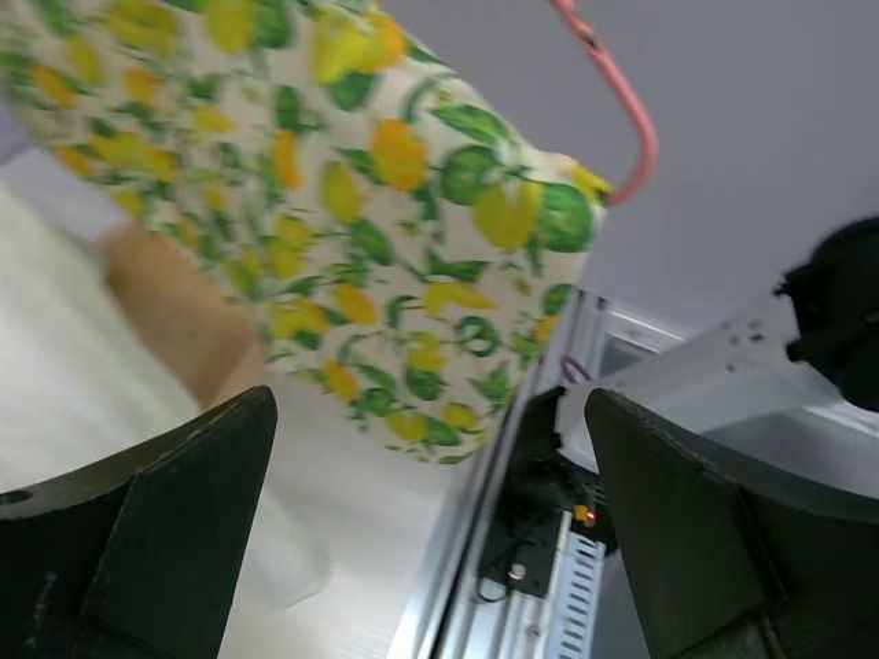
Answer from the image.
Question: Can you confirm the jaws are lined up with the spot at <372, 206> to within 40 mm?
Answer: yes

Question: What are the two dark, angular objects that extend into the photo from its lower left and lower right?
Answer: They are the fingers of the gripper.

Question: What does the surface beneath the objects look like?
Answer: A plain, pale surface with metal rails alongside

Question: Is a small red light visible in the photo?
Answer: Yes, a small red light is visible among the equipment at the lower right.

